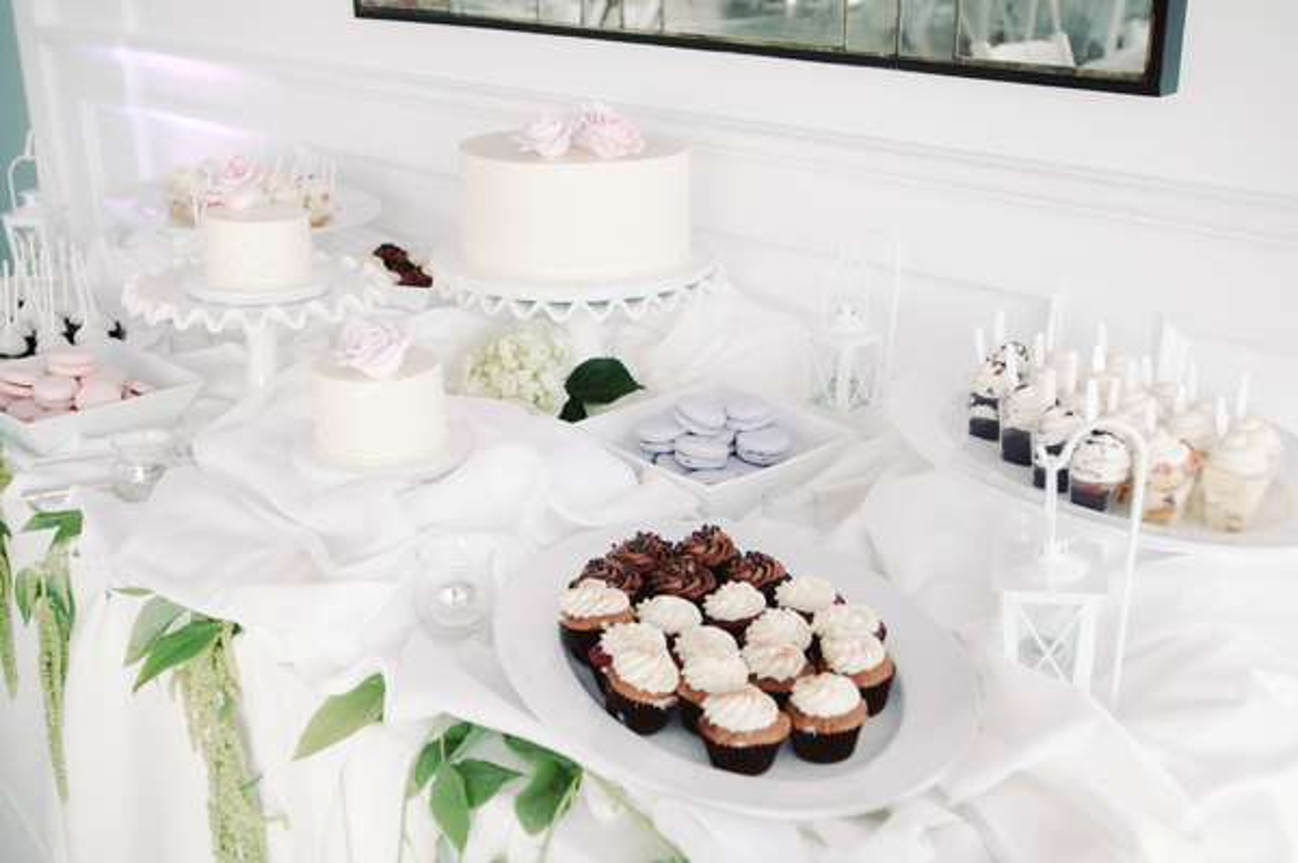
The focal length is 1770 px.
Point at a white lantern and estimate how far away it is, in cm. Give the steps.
Pixel: (851, 340)
Edge pixels: (836, 412), (872, 232)
Span in the image = √((872 - 836)² + (412 - 232)²) = 184 px
Real span ≈ 17.4 cm
Depth = focal length · real span / span in the image = 1770 · 17.4 / 184 = 167.4 cm
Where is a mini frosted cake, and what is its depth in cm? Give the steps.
Pixel: (379, 401)
Edge pixels: (366, 466), (394, 325)
Span in the image = √((394 - 366)² + (466 - 325)²) = 144 px
Real span ≈ 11.7 cm
Depth = focal length · real span / span in the image = 1770 · 11.7 / 144 = 143.8 cm
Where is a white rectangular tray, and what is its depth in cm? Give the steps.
Pixel: (745, 485)
Edge pixels: (578, 427), (836, 457)
Span in the image = √((836 - 578)² + (457 - 427)²) = 260 px
Real span ≈ 23.6 cm
Depth = focal length · real span / span in the image = 1770 · 23.6 / 260 = 160.7 cm
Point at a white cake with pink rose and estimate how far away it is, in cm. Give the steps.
Pixel: (574, 200)
Edge pixels: (461, 197), (689, 200)
Span in the image = √((689 - 461)² + (200 - 197)²) = 228 px
Real span ≈ 20.8 cm
Depth = focal length · real span / span in the image = 1770 · 20.8 / 228 = 161.5 cm
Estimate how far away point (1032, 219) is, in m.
1.683
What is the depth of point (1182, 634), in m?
1.309
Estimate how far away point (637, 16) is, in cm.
193.2
